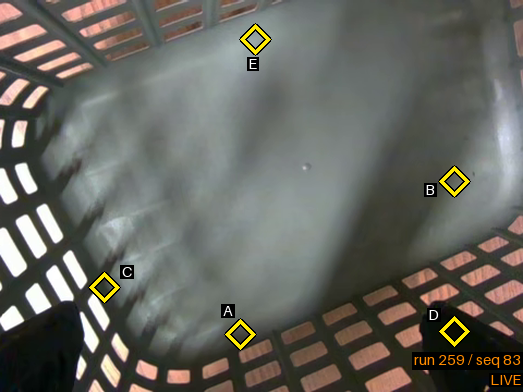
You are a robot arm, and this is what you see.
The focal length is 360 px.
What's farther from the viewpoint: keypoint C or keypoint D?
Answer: It would be keypoint C.
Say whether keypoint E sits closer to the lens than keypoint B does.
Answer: Yes
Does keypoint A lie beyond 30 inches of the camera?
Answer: No
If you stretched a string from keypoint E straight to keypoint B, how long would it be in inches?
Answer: Around 7.9 inches, point to point.
